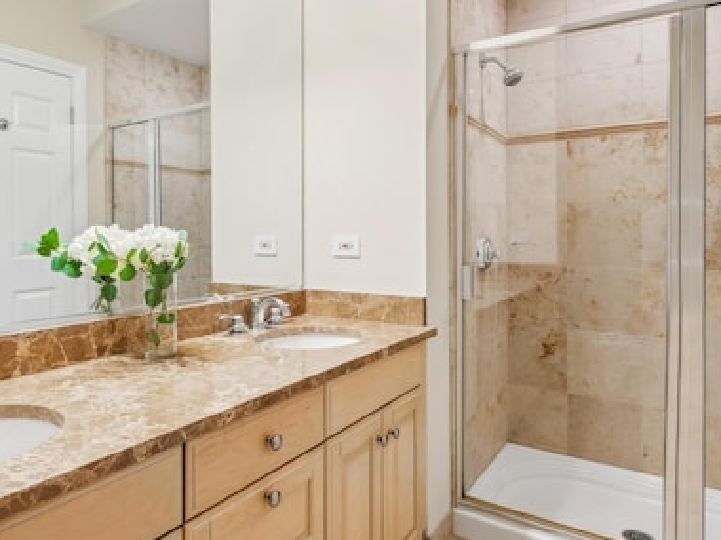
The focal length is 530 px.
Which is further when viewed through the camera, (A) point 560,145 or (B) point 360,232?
(A) point 560,145

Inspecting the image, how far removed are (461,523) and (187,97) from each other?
1.93 m

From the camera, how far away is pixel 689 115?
194 centimetres

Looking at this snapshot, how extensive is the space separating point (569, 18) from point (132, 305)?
2557mm

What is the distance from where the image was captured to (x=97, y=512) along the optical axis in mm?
765

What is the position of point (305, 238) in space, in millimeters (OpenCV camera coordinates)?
(-234, -133, 2160)

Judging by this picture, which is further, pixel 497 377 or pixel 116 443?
pixel 497 377

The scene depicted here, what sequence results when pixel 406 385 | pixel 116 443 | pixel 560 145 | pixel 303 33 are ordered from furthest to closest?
pixel 560 145 → pixel 303 33 → pixel 406 385 → pixel 116 443

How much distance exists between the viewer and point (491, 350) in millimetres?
2493

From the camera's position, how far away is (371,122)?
2.00 meters

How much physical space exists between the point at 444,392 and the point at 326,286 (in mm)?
612

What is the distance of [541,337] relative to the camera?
2674mm

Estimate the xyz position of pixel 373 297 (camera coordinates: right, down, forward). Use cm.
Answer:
(4, 10, 203)

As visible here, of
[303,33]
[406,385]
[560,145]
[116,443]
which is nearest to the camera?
[116,443]

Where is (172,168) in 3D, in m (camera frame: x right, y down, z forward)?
(-0.63, -0.34, 1.68)

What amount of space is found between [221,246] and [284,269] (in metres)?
0.29

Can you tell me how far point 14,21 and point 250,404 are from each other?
42.7 inches

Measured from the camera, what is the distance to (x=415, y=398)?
186 centimetres

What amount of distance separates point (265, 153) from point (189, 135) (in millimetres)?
375

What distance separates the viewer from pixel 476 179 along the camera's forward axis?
2.26 metres

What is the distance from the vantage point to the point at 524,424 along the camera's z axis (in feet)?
8.95

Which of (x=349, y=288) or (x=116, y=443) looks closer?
(x=116, y=443)

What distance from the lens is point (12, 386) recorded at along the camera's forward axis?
108cm
